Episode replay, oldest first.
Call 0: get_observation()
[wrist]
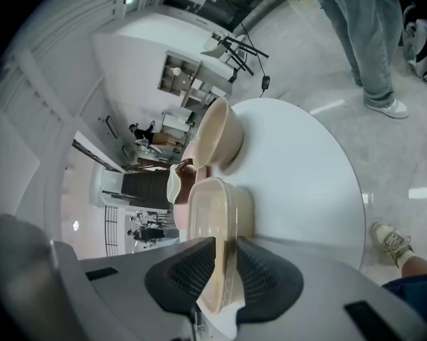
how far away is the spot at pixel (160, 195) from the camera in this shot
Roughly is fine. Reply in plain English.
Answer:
The range from the camera to the spot at pixel (160, 195) is 4.6 m.
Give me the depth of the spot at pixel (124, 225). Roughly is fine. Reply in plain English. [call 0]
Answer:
The spot at pixel (124, 225) has a depth from the camera of 5.9 m.
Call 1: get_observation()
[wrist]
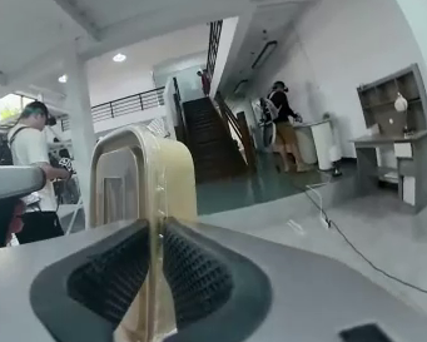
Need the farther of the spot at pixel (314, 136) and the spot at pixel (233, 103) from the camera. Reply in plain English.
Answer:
Looking at the spot at pixel (314, 136) and the spot at pixel (233, 103), the one further back is the spot at pixel (233, 103).
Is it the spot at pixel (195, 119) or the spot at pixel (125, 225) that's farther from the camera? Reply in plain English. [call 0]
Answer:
Of the pair the spot at pixel (195, 119) and the spot at pixel (125, 225), the one farther out is the spot at pixel (125, 225).
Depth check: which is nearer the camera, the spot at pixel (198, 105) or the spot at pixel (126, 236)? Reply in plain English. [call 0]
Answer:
Between the spot at pixel (198, 105) and the spot at pixel (126, 236), the one more in the foreground is the spot at pixel (198, 105).
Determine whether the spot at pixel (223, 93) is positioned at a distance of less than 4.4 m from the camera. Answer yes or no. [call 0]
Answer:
Yes.
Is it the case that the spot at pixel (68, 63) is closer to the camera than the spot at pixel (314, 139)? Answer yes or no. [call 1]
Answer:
Yes.
